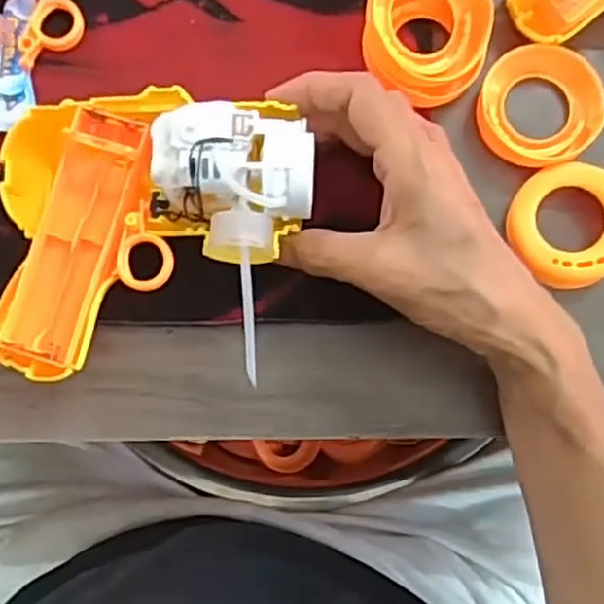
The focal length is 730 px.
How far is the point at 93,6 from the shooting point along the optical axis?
371 mm

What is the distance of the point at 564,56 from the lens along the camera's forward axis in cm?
36.3

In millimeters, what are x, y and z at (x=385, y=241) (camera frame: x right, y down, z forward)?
(34, -23, 300)

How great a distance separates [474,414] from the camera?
34.4 centimetres

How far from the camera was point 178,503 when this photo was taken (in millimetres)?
442

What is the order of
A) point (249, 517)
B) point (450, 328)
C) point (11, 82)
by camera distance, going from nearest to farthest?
point (450, 328) → point (11, 82) → point (249, 517)

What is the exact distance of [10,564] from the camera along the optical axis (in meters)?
0.421

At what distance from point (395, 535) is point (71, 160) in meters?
0.299

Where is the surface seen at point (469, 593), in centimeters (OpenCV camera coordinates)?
(10.7, 18.7, 44.6)

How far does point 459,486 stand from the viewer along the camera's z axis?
0.482 metres

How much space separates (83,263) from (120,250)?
2.2 cm

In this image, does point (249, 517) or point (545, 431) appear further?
point (249, 517)

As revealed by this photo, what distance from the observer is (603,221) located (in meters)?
0.349

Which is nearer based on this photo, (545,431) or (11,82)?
(545,431)

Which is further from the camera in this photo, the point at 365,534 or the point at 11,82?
the point at 365,534

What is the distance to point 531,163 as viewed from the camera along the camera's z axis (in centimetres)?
35.4

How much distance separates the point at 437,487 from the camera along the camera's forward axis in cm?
48.2

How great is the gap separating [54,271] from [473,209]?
183mm

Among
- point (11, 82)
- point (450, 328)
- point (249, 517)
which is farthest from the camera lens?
point (249, 517)

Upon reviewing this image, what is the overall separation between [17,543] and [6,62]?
0.891 feet

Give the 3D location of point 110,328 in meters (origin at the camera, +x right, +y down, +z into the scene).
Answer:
(-0.091, 0.014, 0.346)

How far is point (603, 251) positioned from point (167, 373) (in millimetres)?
213

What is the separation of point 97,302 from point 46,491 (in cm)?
19.2
